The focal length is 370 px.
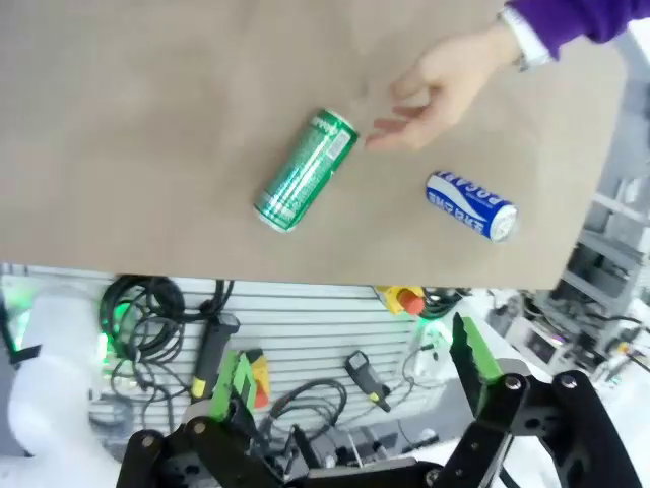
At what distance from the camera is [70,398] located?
347mm

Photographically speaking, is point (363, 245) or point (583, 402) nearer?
point (583, 402)

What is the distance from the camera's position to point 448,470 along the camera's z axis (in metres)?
0.069

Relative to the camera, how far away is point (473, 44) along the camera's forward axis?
0.256 m

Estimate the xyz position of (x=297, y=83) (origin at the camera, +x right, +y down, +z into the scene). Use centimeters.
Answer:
(-3.1, -17.7, 36.7)

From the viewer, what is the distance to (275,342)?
689 millimetres

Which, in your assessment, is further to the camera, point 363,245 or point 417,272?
point 417,272

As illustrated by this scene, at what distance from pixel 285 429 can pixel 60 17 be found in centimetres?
87.9

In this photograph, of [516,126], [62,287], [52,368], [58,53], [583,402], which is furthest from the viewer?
[516,126]

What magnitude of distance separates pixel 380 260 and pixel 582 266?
2.501 metres

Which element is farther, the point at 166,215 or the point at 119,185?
the point at 166,215

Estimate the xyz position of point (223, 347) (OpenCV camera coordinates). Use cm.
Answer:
(-17.4, 16.5, 59.6)

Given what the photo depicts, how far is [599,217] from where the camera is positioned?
261.3 centimetres

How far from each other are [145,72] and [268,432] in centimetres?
77.0

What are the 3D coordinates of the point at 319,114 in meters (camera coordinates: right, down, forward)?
(-0.007, -0.140, 0.366)

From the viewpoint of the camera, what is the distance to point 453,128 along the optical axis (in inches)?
18.46

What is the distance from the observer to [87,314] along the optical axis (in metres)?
0.464

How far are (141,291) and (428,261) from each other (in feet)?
1.472

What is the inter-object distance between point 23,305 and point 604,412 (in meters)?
0.674

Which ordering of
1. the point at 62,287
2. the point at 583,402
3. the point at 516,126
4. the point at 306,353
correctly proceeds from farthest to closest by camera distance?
the point at 306,353 > the point at 516,126 > the point at 62,287 > the point at 583,402

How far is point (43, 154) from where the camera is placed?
28.8 centimetres

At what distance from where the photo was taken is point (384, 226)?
49.4 centimetres

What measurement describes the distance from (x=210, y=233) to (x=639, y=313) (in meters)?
2.426
